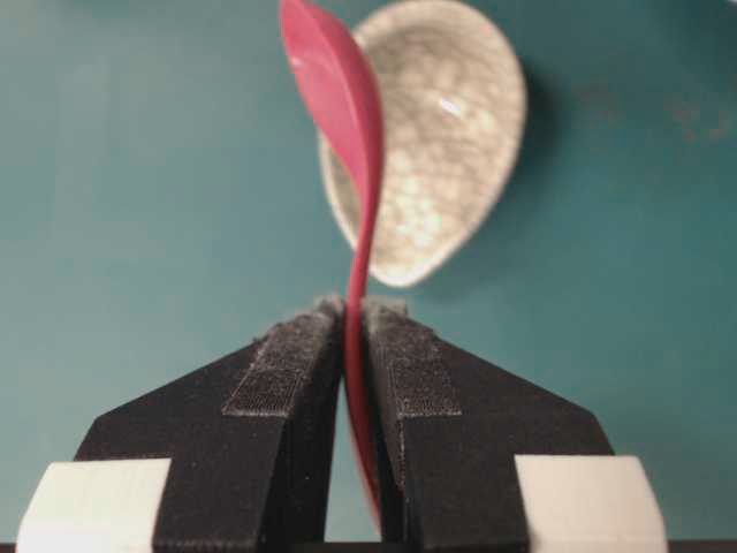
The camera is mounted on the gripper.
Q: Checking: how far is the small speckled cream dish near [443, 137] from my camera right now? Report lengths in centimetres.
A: Approx. 24.9 centimetres
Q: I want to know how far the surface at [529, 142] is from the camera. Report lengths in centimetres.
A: Approx. 25.4 centimetres
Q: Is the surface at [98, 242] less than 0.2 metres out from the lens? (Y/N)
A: N
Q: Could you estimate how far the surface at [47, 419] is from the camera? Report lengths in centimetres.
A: Approx. 28.4 centimetres
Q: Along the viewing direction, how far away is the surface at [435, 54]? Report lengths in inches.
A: Approx. 9.2 inches
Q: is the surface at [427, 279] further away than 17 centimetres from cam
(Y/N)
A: Y
